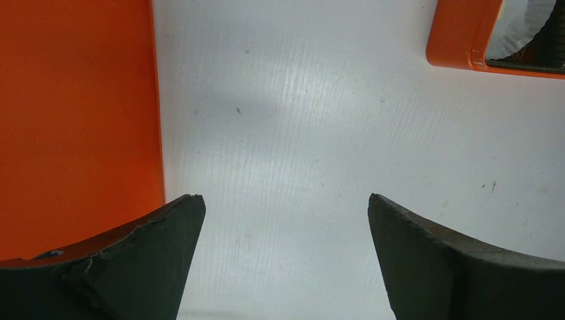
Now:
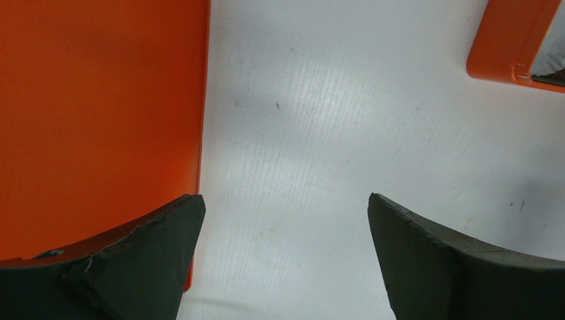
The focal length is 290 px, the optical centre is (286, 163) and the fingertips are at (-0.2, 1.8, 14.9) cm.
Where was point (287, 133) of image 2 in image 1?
[252, 137]
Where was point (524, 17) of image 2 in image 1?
[475, 2]
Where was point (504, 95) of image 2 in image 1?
[464, 81]
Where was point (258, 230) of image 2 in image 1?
[233, 237]
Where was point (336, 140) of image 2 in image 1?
[303, 140]
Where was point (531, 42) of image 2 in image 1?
[483, 28]
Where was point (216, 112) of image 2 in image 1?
[174, 123]
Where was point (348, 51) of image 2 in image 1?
[305, 48]
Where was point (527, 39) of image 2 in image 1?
[479, 24]
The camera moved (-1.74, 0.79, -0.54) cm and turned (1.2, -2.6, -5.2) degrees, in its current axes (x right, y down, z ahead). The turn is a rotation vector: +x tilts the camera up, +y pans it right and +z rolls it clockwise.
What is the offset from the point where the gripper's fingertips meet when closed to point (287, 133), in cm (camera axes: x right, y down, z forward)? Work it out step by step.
In image 1: (252, 137)
Lens distortion: small
Corrected for the turn = (252, 137) rotated by (-1.2, 2.6, 5.2) degrees = (268, 141)
Shift in x = 268 − 287 = -19 px
Pixels from centre = 268 − 286 = -18 px
Depth = (focal length × move right − pixels from centre × move ahead) ÷ shift = (290 × (-1.74) − (-18) × (-0.54)) ÷ (-19) = (-504.6 − 9.72) ÷ (-19) = -514.32 ÷ (-19) = 27.1 cm
Right of the camera = (x − centre x) × depth ÷ focal length = (287 − 286) × 27.1 ÷ 290 = 0.1 cm
Down from the camera = (y − centre y) × depth ÷ focal length = (133 − 163) × 27.1 ÷ 290 = -2.8 cm
From the fingertips = (right, down, depth) − fingertips = (0.1, -2.8, 27.1) − (-0.2, 1.8, 14.9) = (0.3, -4.6, 12.2) cm
Would closing now pinch that exact spot? no
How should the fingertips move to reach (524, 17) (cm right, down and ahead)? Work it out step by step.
In image 1: (475, 2)
Lens distortion: small
Corrected for the turn = (475, 2) rotated by (-1.2, 2.6, 5.2) degrees = (506, 23)
Shift in x = 506 − 524 = -18 px
Pixels from centre = 506 − 286 = 220 px
Depth = (focal length × move right − pixels from centre × move ahead) ÷ shift = (290 × (-1.74) − 220 × (-0.54)) ÷ (-18) = (-504.6 − (-118.8)) ÷ (-18) = -385.8 ÷ (-18) = 21.4 cm
Right of the camera ≈ 17.9 cm
Down from the camera ≈ -10.9 cm
From the fingertips = (right, down, depth) − fingertips = (17.9, -10.9, 21.4) − (-0.2, 1.8, 14.9) = (18.1, -12.7, 6.5) cm
Would closing now pinch that exact spot? no
